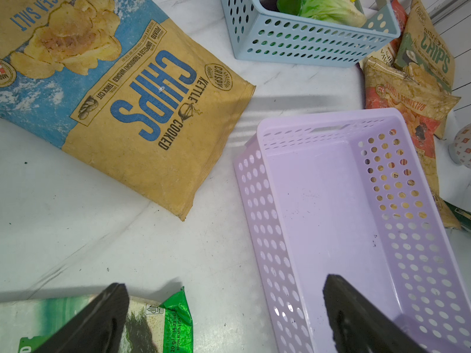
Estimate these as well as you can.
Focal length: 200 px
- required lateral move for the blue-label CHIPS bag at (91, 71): left
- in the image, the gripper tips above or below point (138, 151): below
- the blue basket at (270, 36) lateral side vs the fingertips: right
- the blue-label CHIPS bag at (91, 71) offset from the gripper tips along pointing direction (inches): 7
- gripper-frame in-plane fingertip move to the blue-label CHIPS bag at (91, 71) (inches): left by 5 and up by 3
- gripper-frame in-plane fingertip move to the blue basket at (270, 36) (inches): right by 3 and up by 5
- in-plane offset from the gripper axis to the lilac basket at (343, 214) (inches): right by 8 and down by 4
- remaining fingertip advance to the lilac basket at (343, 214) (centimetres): 18
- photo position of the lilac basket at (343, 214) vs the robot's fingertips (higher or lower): higher
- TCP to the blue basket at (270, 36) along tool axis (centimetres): 26
